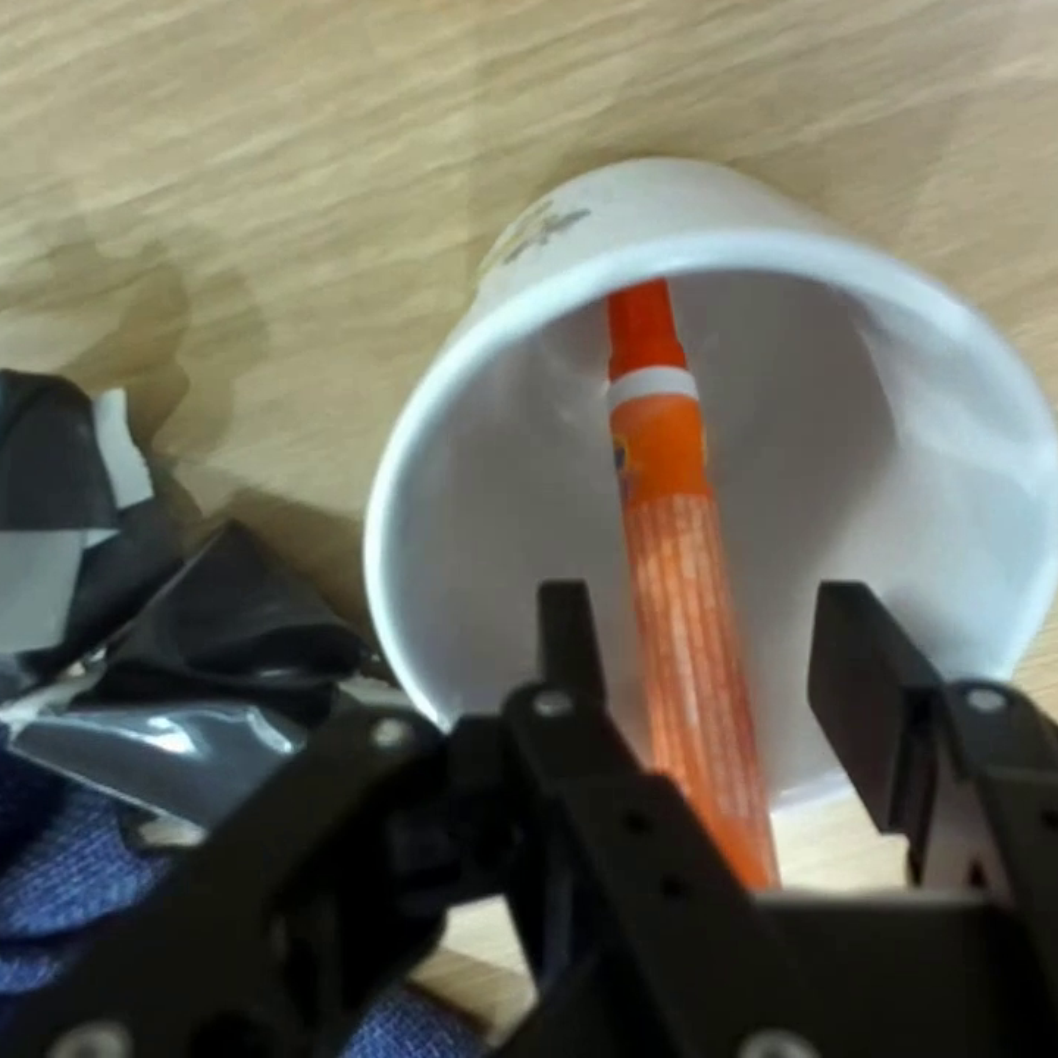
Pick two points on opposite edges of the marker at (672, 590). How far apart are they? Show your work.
Real size: about 1.5 cm
Edge pixels: (633, 597), (726, 582)
Size in the image = sqrt((726 - 633)^2 + (597 - 582)^2) = 94 px
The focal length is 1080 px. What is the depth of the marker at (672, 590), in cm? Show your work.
Distance = focal length * real size / size in the image = 1080 * 1.5 / 94 = 17.2 cm
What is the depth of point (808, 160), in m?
0.202
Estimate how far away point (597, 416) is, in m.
0.221
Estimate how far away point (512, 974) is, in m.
0.320
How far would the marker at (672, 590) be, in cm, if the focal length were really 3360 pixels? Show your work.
Distance = focal length * real size / size in the image = 3360 * 1.5 / 94 = 53.6 cm
